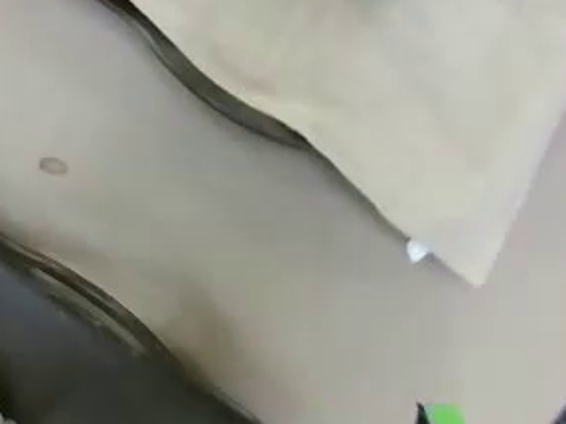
What is the depth value of pixel x=375, y=32? Reply in plain English. In camera coordinates, pixel x=375, y=32 has a depth of 38.1 centimetres.
Is pixel x=166, y=10 or pixel x=269, y=304 the nearer one? Reply in plain English. The nearer to the camera, of pixel x=166, y=10 and pixel x=269, y=304, is pixel x=166, y=10.
Is pixel x=340, y=267 more distant from the camera than 70 centimetres? Nope
